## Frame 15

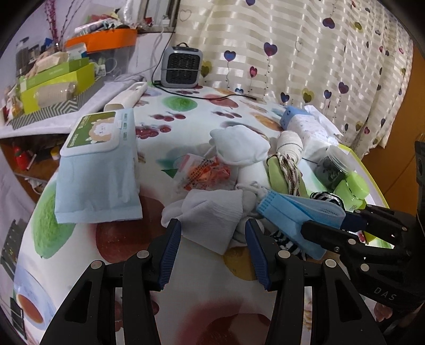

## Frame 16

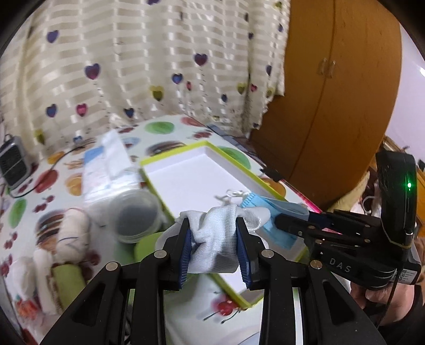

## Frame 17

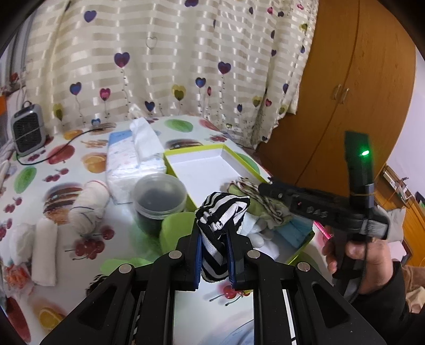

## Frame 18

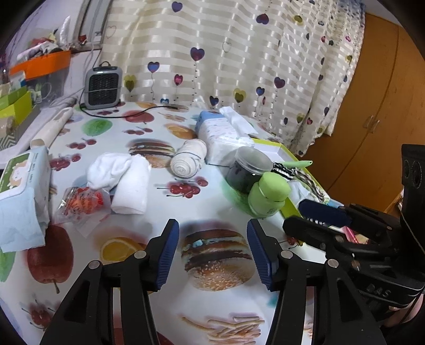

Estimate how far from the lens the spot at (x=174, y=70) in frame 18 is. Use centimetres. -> 52.9
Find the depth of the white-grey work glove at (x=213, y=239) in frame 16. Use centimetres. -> 10.7
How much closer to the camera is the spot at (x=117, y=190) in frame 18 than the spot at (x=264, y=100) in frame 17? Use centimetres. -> 67.3
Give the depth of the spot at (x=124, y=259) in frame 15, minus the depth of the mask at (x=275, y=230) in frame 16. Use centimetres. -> -5.0
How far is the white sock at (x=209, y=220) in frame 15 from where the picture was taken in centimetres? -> 12.5
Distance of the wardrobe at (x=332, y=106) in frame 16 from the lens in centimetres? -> 60.4
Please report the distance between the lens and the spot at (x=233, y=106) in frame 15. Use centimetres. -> 40.4
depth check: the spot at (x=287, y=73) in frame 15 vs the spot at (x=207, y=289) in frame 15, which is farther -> spot at (x=287, y=73) in frame 15
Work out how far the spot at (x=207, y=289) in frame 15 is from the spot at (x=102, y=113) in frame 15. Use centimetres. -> 22.9
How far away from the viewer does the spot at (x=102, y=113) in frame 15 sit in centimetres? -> 16.1
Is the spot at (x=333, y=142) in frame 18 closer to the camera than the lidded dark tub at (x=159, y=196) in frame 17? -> no
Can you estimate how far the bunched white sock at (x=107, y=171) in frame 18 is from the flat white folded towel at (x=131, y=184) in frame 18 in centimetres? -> 4.0
